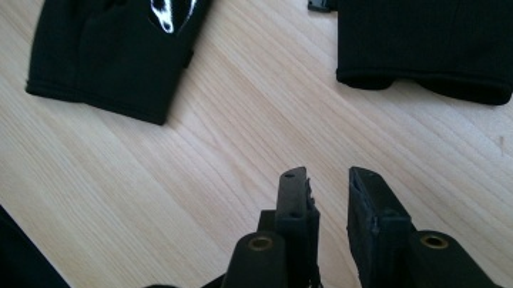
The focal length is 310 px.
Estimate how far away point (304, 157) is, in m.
0.165
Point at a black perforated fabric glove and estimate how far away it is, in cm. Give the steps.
Location: (111, 53)
Edge pixels: (38, 27), (188, 63)
Apparent span = sqrt((188 - 38)^2 + (63 - 27)^2) = 154 px
Physical span ≈ 9.0 cm
Distance = focal length * physical span / apparent span = 310 * 9.0 / 154 = 18.1 cm
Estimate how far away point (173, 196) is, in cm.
17.3
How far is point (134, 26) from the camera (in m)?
0.167
